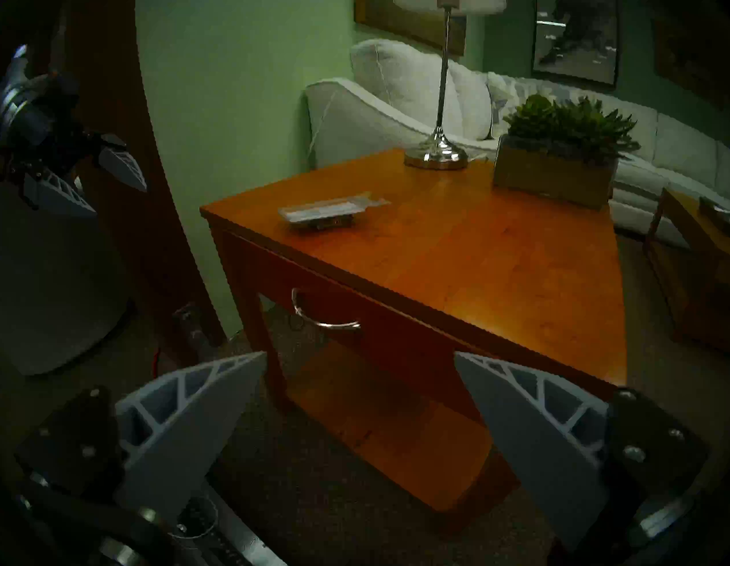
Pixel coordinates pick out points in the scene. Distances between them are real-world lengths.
How far from pixel (x=151, y=290) is pixel (x=479, y=116)?

182.6 cm

Measure pixel (x=533, y=367) to pixel (x=547, y=289), straight line.

8.7 cm

Can you tell how far pixel (x=533, y=367) is from the camera?

19.3 cm

